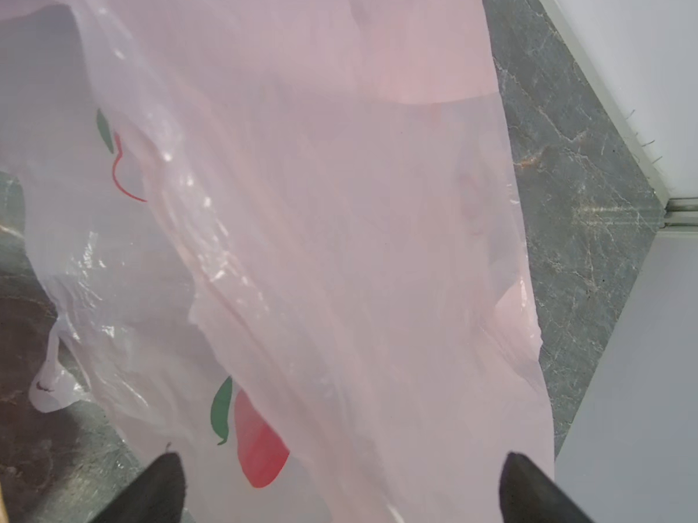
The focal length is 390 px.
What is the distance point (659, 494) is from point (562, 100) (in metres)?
0.392

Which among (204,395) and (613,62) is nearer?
(204,395)

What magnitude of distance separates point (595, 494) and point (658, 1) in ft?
1.494

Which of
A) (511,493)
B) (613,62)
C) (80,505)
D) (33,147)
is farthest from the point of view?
(613,62)

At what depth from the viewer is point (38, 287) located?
0.212m

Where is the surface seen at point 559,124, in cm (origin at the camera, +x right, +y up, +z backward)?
(21.2, 12.9, -40.2)

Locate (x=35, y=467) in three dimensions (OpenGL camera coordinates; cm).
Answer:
(-17.8, -10.9, -21.7)

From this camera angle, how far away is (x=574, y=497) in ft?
1.484

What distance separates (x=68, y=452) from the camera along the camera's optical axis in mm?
224

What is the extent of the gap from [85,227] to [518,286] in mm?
363

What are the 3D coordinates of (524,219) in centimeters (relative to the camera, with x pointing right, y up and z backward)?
(17.1, 3.8, -38.8)

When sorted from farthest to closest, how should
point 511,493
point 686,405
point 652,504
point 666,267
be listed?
1. point 666,267
2. point 686,405
3. point 652,504
4. point 511,493

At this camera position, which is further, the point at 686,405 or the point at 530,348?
the point at 686,405

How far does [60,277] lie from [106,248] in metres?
0.028

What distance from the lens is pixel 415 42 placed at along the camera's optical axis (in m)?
0.320

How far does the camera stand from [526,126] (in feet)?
1.250

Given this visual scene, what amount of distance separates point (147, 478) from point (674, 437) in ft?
1.805

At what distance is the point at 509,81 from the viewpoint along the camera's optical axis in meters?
0.367

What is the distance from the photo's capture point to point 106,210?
223 millimetres

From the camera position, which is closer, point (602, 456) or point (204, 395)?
point (204, 395)

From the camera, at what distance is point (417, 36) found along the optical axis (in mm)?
320

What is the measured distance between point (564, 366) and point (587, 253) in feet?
0.387

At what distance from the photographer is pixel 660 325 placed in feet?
1.654
